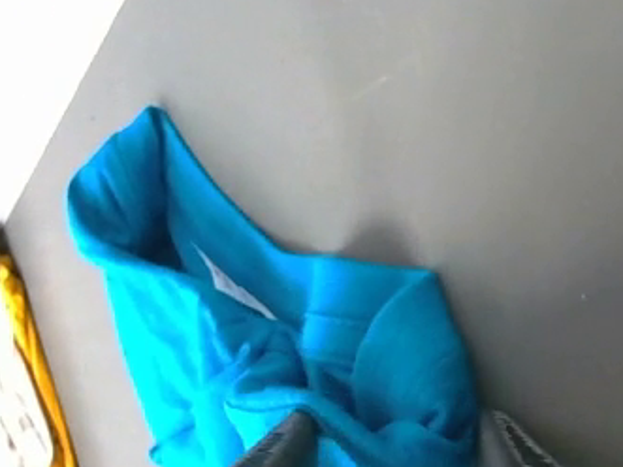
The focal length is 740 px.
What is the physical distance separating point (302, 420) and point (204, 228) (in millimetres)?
120

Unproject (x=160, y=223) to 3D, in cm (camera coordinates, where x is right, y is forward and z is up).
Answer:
(-5.0, 26.1, 0.3)

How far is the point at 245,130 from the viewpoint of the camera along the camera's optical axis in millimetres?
209

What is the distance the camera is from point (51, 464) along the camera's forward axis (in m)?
0.63

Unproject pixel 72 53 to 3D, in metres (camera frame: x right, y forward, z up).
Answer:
(-0.095, 0.325, 0.072)

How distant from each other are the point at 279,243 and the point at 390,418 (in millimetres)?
76

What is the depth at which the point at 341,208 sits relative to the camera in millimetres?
173

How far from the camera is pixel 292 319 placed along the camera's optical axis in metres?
0.20

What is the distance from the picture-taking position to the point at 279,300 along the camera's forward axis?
20.2cm

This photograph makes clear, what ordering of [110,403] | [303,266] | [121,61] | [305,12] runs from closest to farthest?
[305,12] → [303,266] → [121,61] → [110,403]

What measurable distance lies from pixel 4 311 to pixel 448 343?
1.908 feet

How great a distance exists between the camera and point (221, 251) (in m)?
0.23

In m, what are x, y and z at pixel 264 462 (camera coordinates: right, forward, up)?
(-0.007, 0.108, -0.034)

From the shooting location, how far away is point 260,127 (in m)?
0.20

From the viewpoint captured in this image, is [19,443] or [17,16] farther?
[19,443]

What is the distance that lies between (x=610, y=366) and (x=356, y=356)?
0.195 feet

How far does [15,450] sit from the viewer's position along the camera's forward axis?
2.070ft

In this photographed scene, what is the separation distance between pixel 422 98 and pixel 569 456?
2.77 inches

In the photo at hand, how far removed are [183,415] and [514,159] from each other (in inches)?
6.35

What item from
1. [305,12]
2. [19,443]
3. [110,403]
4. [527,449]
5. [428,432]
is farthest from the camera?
[19,443]

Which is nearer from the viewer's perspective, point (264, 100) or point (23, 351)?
point (264, 100)

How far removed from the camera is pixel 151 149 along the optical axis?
0.26 metres

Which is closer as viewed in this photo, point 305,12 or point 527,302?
point 527,302
